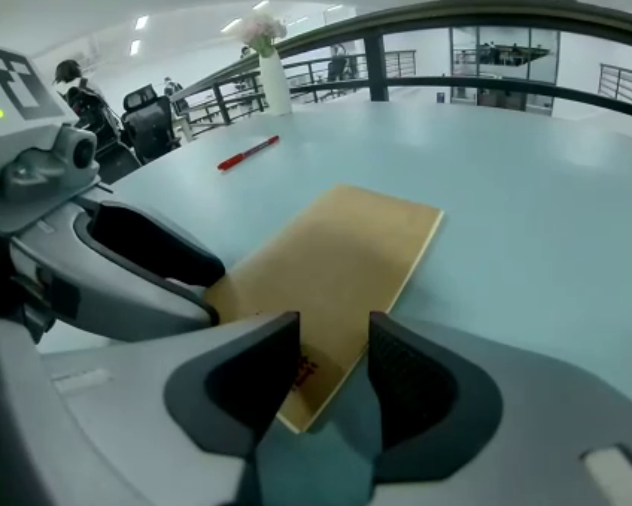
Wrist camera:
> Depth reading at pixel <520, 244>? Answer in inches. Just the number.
5.1
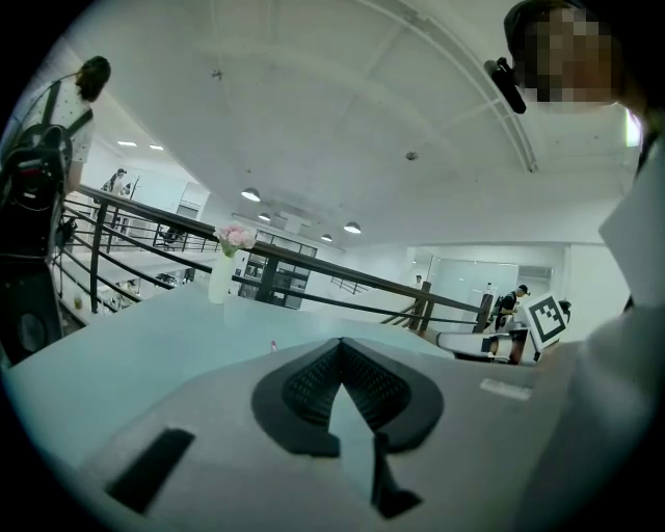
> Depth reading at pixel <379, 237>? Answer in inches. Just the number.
201.2
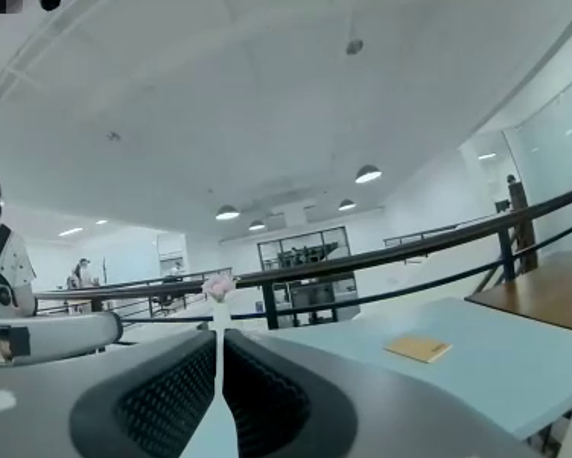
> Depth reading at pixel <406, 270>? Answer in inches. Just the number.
247.2
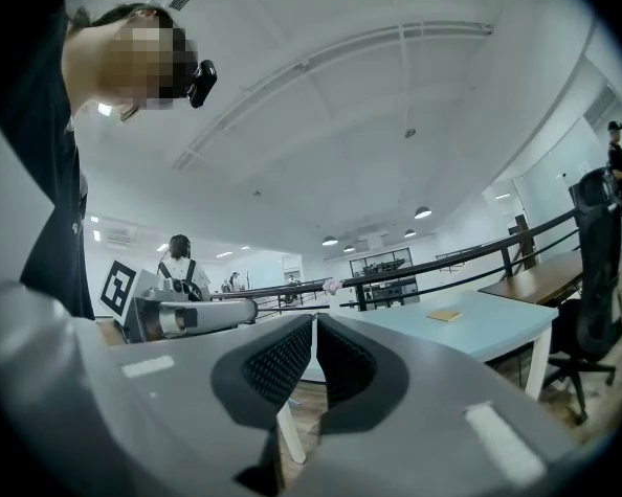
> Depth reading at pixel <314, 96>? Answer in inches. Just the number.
73.3
